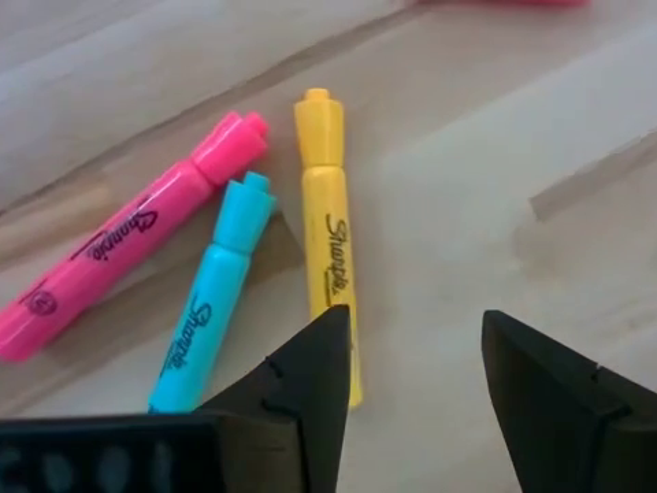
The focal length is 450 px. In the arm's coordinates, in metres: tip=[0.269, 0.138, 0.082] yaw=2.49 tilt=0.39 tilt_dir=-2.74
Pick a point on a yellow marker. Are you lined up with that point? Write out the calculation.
Yellow marker: at (327, 234)
Where the gripper would land: (372, 297)
Gap right in the picture ~ -0.019 m
Gap up in the picture ~ 0.025 m
Picture right, in the arm's axes = (cos(yaw), sin(yaw)) = (cos(2.49), sin(2.49)) = (-0.795, 0.606)
Picture up, in the arm's axes = (-sin(yaw), cos(yaw)) = (-0.606, -0.795)
Move = gap right * picture right + gap up * picture up = -0.019 * (-0.795, 0.606) + 0.025 * (-0.606, -0.795) = (0.000, -0.031) m
Target = tip + move = (0.269, 0.138) + (0.000, -0.031) = (0.269, 0.107) m
Length of the move = sqrt(0.000**2 + (-0.031)**2) = 0.031 m
Lined up (within 0.02 m)? 0.031 >= 0.02, so no
